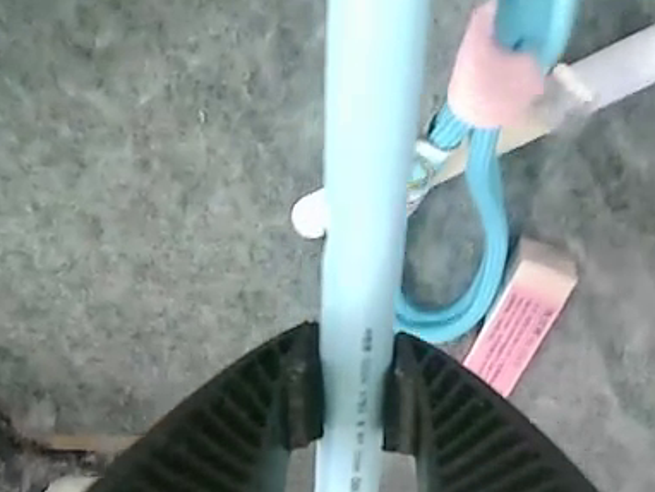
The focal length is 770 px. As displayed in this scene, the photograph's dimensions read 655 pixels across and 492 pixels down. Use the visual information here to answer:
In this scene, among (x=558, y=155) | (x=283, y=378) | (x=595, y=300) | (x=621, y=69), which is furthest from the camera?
(x=595, y=300)

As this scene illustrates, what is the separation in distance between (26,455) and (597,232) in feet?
0.642

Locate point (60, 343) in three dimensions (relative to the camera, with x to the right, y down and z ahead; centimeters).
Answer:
(-8.0, 2.9, 24.5)

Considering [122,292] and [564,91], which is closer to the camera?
[564,91]

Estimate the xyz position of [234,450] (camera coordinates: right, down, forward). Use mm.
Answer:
(-12, 26, 102)

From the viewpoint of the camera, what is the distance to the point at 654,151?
187 mm

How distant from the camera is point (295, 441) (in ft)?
0.387

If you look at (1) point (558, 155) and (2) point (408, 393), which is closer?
(2) point (408, 393)

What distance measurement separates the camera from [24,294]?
236 millimetres

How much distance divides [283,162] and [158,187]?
3.5cm

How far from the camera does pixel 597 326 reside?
21.5 centimetres

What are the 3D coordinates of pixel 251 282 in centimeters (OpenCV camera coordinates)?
(-2.2, 1.0, 22.4)

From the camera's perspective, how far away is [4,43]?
0.197 metres

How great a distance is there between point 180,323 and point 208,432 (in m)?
0.135

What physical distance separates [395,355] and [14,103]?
0.132m

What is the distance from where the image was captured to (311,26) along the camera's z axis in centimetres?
18.3

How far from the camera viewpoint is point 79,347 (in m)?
0.244

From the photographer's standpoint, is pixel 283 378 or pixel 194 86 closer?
pixel 283 378

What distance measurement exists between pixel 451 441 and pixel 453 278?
0.113 meters

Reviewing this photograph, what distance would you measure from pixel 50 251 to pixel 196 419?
138 mm

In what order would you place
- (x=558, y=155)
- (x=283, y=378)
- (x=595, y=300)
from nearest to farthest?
(x=283, y=378) < (x=558, y=155) < (x=595, y=300)

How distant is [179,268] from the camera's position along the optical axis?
22.5cm

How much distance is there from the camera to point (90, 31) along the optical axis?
192mm
